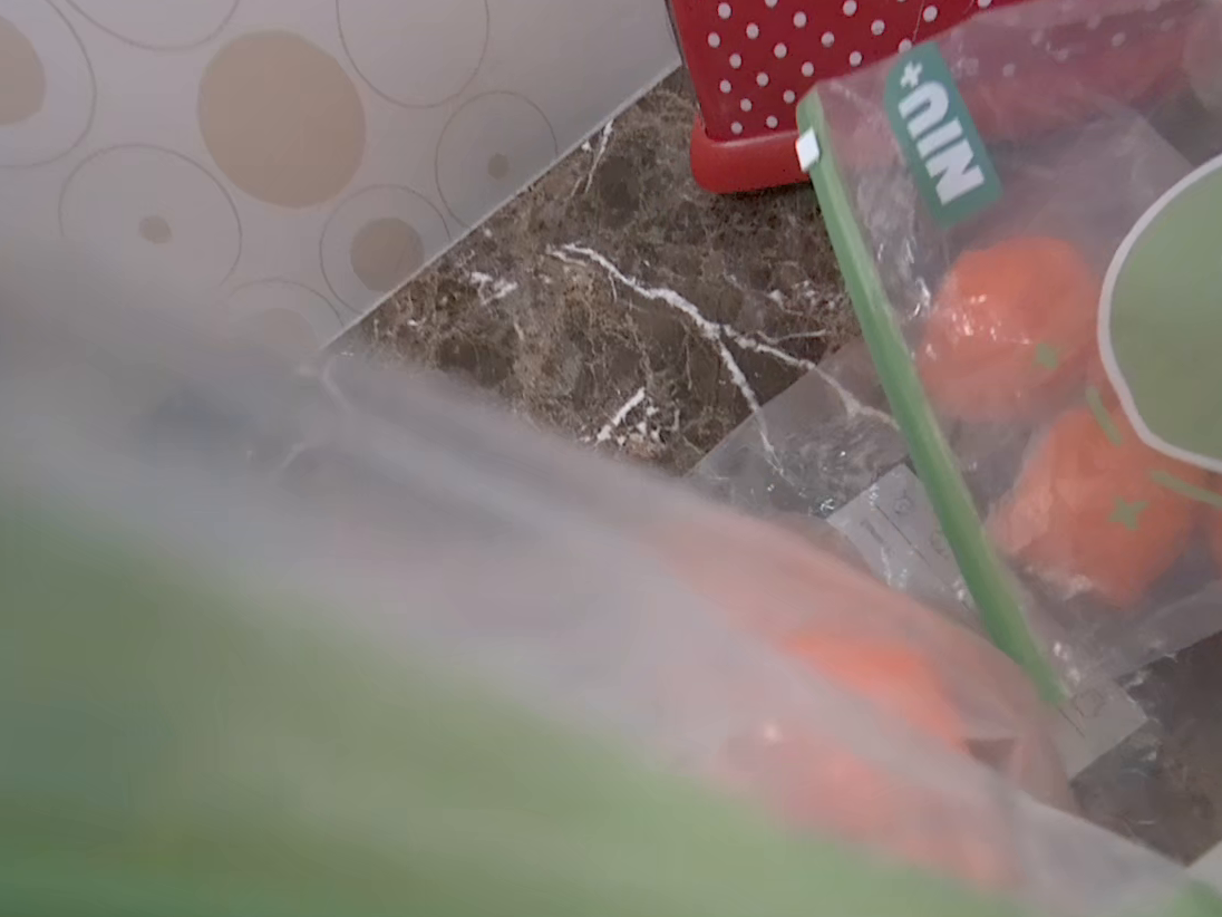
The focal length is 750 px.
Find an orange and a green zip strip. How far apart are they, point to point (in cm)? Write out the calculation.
Orange: pixel (1009, 328), depth ≈ 27.1 cm
Green zip strip: pixel (995, 592), depth ≈ 25.2 cm
Offset across the image ≈ 8.9 cm
Depth offset = 27.1 - 25.2 = 1.9 cm
Straight-line distance = √(offset across the image² + depth offset²) = √(8.9² + 1.9²) = 9.1 cm
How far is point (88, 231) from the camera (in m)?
0.49
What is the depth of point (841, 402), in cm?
37.9
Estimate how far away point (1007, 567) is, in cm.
25.4
